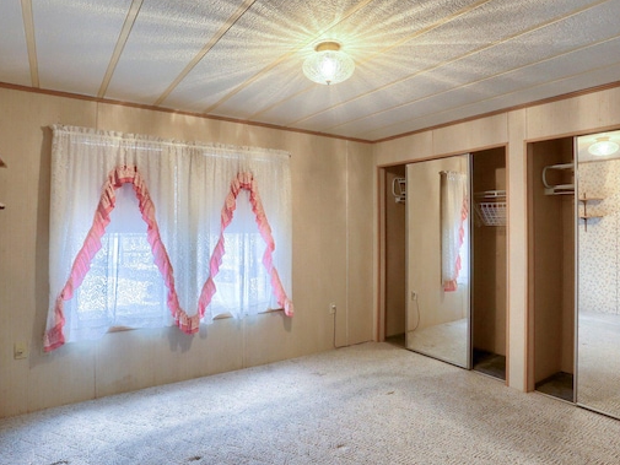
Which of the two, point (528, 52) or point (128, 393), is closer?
point (528, 52)

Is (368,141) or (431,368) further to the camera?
(368,141)

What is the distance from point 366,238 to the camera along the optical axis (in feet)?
15.1

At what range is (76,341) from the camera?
9.61 feet

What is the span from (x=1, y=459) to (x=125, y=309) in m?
1.14

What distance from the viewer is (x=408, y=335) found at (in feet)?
14.1

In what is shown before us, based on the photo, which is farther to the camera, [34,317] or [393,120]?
[393,120]

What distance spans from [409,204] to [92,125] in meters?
3.03

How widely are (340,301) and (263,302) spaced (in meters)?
1.00

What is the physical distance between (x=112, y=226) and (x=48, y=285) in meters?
0.60

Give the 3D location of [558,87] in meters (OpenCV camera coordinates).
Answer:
(1.78, -1.04, 2.79)

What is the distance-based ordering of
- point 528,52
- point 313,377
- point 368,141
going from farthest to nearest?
point 368,141 → point 313,377 → point 528,52

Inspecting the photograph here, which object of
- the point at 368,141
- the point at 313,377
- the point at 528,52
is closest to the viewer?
the point at 528,52

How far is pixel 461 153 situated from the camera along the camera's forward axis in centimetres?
368

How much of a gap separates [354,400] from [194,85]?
2.63 m

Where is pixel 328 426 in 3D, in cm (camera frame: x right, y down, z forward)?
(13, 130, 261)

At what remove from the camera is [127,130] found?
3.19 m

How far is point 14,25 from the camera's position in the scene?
1.98 meters

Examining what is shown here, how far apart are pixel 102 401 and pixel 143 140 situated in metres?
2.06

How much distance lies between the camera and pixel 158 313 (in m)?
3.23

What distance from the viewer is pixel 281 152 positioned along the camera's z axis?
3.88 meters

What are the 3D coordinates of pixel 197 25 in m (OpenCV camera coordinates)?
(-0.56, -1.03, 1.96)

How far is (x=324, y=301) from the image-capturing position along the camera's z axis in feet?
13.9
